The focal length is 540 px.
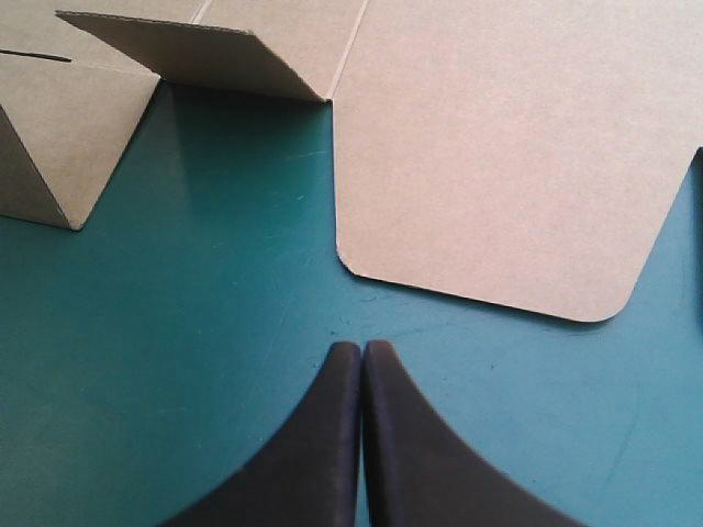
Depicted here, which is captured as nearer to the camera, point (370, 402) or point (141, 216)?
point (370, 402)

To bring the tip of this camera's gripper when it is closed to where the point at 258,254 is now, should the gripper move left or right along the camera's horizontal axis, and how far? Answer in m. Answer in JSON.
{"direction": "left", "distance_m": 0.044}

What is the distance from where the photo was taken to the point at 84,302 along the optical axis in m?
0.245

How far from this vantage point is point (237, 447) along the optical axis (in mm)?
213

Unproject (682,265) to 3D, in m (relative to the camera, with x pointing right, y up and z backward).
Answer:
(0.142, -0.012, -0.234)

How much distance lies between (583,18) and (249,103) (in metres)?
0.192

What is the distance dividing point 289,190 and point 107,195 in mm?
91

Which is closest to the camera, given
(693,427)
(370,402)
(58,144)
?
(370,402)

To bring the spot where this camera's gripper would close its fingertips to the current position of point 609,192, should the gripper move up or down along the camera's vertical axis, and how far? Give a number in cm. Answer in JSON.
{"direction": "up", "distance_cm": 5.3}

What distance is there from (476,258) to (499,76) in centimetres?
10.7

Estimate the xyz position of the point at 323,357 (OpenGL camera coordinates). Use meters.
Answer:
(-0.011, -0.050, -0.227)

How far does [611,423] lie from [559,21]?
21.6cm

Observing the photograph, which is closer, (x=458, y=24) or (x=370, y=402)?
(x=370, y=402)

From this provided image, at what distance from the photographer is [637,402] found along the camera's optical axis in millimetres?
211

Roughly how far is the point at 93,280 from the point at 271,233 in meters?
0.083

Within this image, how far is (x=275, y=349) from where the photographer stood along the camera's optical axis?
230 millimetres

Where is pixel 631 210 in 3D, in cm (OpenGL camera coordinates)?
(12.6, 1.2, -24.5)

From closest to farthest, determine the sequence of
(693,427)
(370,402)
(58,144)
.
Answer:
(370,402)
(693,427)
(58,144)

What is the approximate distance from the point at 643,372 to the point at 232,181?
7.84 inches

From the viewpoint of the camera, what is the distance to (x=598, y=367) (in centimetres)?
21.7

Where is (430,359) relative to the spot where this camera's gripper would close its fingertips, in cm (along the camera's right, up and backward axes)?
(3.1, -1.8, -10.1)

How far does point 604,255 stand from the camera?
0.237 meters

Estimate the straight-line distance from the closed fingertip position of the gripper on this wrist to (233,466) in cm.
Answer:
11.3

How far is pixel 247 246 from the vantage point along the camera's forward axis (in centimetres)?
25.3

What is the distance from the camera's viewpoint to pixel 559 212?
0.248 meters

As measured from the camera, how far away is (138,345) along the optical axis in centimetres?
23.5

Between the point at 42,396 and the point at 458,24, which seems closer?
the point at 42,396
